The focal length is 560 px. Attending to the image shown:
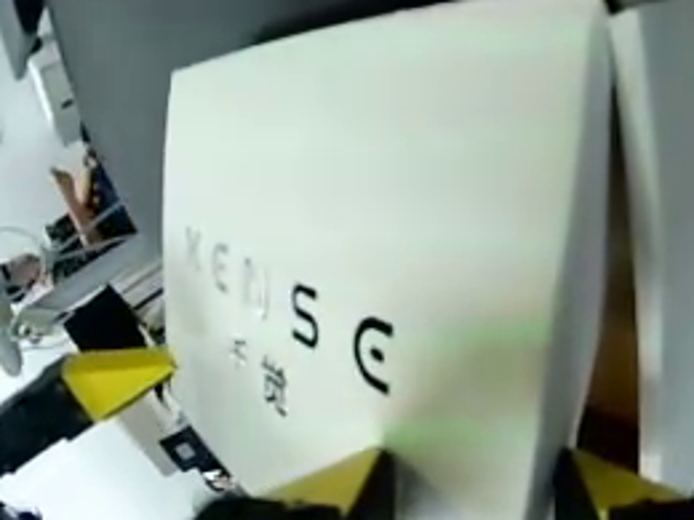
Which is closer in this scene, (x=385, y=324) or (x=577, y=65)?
(x=577, y=65)

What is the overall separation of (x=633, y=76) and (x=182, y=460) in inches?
141.37

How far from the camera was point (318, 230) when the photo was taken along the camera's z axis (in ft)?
0.421

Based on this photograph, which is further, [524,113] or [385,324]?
[385,324]

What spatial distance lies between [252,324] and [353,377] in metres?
0.051

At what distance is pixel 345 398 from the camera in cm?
12.6

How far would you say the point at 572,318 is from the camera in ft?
0.271

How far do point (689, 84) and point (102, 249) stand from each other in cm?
213.0

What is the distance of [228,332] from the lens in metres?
0.180

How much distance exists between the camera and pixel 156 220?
58.5 centimetres

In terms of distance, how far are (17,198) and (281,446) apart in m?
3.194

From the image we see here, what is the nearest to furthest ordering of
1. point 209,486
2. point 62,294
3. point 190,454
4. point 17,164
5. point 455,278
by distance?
point 455,278 < point 62,294 < point 17,164 < point 190,454 < point 209,486

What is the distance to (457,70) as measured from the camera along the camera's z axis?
0.297ft

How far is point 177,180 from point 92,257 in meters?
2.000

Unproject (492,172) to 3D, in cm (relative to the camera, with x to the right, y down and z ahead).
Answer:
(2.3, -1.4, 8.6)

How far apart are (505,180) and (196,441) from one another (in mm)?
3505

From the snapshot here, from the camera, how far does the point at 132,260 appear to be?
74.81 inches

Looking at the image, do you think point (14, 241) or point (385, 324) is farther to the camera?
point (14, 241)

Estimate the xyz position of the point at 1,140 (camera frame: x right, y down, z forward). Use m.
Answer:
(-1.925, -0.607, 2.584)

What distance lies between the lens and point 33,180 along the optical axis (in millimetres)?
2772

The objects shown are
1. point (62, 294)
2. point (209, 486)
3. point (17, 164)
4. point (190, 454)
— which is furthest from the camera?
point (209, 486)

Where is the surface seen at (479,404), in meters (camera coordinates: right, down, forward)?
(0.023, 0.026, 0.094)

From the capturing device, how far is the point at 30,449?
0.162 meters
